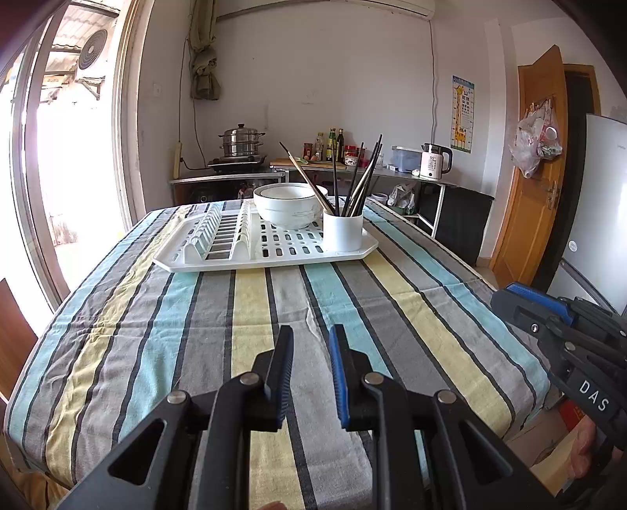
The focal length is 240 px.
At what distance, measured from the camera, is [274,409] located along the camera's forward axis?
7.0 cm

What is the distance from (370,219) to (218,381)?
51.4 centimetres

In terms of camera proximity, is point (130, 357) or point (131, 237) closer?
point (130, 357)

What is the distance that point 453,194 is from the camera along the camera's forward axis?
1590 millimetres

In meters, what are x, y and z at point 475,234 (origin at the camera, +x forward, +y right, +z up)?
(1.738, 1.458, 0.308)

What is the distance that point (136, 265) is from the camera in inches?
14.10

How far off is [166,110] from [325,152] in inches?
45.16

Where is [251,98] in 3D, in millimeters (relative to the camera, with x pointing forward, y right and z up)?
(1426, -434, 1271)

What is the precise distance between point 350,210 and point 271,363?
1.164 ft

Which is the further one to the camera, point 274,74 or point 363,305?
point 274,74

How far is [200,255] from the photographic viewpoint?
0.370 meters

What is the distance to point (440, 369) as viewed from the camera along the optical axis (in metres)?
0.207

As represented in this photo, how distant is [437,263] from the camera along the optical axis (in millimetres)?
407

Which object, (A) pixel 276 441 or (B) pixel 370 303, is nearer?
(A) pixel 276 441

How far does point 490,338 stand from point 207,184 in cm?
163.9

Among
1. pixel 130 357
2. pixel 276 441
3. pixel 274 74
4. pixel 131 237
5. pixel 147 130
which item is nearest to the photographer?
pixel 276 441

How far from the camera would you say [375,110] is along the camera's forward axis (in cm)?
147.6

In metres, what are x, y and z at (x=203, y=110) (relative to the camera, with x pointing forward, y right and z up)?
(1.421, -0.810, 1.220)

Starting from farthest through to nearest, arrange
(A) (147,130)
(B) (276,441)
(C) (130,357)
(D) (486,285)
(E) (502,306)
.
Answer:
(A) (147,130) → (D) (486,285) → (C) (130,357) → (B) (276,441) → (E) (502,306)

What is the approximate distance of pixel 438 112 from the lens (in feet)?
4.700

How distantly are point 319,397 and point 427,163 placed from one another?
1.528 m

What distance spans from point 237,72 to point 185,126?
58.3cm

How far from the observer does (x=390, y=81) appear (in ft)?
4.408
